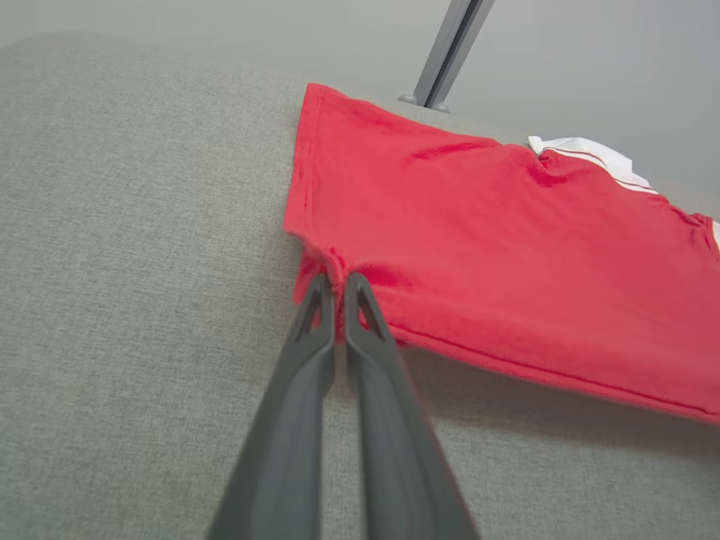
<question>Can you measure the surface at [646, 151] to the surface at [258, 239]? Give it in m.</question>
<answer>0.887</answer>
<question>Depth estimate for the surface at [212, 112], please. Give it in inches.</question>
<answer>12.1</answer>
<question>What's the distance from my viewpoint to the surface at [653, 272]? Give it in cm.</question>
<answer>31.0</answer>
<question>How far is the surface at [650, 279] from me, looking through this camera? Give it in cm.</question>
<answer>30.4</answer>
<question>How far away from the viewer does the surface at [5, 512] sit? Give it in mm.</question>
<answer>134</answer>
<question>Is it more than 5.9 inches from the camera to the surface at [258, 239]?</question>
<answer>yes</answer>
